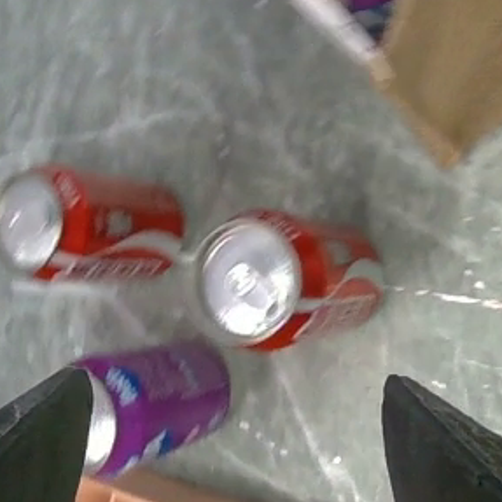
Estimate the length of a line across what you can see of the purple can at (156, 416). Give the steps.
True span ≈ 6.0 cm
Edge pixels: (144, 349), (163, 456)
Span in pixels = √((163 - 144)² + (456 - 349)²) = 109 px
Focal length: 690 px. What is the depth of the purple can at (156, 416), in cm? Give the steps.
Depth = focal length × true span / span in pixels = 690 × 6.0 / 109 = 38.0 cm
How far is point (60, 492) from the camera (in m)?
0.130
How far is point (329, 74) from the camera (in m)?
0.402
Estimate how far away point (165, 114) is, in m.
0.456
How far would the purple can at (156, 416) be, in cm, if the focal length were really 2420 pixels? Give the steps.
Depth = focal length × true span / span in pixels = 2420 × 6.0 / 109 = 133.2 cm
